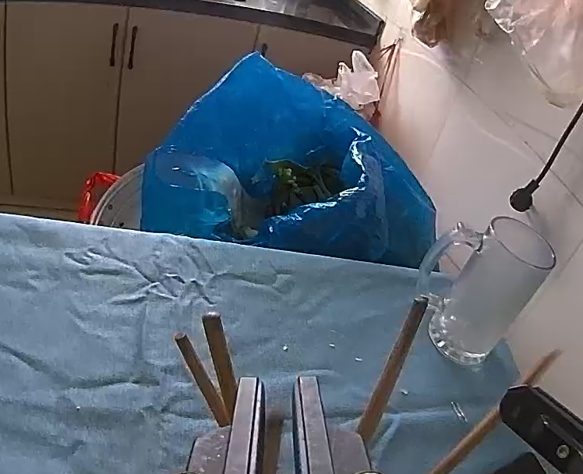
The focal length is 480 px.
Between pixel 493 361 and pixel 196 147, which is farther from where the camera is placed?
pixel 196 147

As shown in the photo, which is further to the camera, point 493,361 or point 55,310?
point 493,361

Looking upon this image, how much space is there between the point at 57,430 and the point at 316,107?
0.601 meters

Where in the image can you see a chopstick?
[273,472]

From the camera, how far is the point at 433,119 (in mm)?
983

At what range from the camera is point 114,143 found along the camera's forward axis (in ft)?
4.600

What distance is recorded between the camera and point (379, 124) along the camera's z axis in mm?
1253

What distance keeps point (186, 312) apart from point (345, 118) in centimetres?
45.8

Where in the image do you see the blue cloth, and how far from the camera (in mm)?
(12, 370), 340 mm

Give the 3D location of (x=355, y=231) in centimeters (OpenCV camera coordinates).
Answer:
(8.3, -0.8, 62.5)

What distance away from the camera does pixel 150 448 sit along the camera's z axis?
0.330 metres

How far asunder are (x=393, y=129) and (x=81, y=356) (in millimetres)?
975

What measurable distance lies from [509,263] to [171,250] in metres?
0.346

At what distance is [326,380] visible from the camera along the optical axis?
430 mm

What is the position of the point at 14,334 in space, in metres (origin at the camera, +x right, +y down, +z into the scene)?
(-0.245, 0.083, 0.367)

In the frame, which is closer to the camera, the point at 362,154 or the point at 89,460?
the point at 89,460

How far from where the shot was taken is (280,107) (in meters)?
0.729

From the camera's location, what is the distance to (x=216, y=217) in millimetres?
729

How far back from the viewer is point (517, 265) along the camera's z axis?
1.377ft

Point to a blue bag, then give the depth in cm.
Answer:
(284, 183), 80.6 cm
